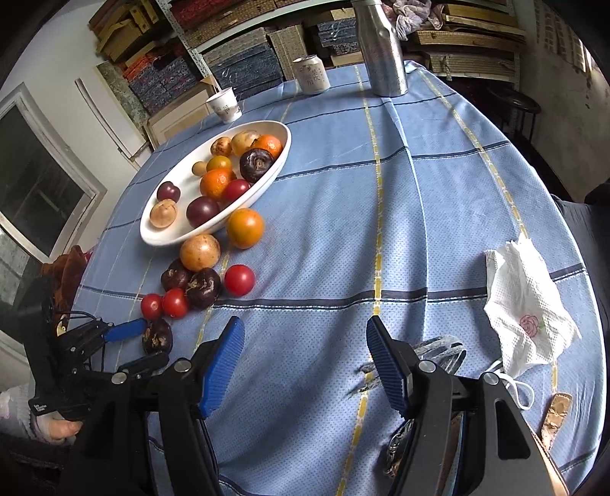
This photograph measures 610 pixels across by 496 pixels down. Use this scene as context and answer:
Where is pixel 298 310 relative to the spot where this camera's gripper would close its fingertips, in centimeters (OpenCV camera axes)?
(-0.7, 0.3, 5.1)

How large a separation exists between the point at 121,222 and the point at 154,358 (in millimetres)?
433

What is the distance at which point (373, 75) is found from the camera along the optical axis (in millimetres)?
309

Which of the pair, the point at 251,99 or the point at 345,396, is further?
the point at 251,99

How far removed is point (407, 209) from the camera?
18.1 cm

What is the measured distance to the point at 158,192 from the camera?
0.303 meters

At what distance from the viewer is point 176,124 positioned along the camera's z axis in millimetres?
1167

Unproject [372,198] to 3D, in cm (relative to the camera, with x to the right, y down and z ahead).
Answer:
(6.3, -5.9, 21.4)

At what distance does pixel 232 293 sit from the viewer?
0.648ft

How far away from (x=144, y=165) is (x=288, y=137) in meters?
0.634

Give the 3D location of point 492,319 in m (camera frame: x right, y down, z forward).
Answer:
(0.126, 0.040, 0.119)

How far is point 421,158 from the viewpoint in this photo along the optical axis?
0.223 meters

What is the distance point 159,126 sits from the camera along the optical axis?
117.0 centimetres

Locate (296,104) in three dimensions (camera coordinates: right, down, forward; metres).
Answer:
(-0.023, -0.326, 0.416)

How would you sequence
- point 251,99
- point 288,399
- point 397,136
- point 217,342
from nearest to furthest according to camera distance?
point 217,342
point 288,399
point 397,136
point 251,99

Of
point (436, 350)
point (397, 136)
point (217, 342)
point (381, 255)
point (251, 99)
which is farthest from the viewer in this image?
point (251, 99)

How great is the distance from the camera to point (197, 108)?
1097mm

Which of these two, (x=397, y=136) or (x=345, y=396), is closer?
(x=345, y=396)

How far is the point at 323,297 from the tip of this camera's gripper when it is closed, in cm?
5.1

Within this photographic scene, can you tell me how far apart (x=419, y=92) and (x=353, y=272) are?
0.370 metres

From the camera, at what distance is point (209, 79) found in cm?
97.4

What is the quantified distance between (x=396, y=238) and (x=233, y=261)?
156 mm

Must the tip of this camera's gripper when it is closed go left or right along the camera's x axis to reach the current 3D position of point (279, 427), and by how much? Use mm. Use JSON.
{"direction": "left", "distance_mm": 20}

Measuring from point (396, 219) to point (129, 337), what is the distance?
12.19 inches

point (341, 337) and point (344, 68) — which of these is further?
point (344, 68)

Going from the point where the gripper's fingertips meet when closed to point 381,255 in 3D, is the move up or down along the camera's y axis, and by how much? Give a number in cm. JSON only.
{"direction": "up", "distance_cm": 4.0}

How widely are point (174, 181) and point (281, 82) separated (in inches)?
45.57
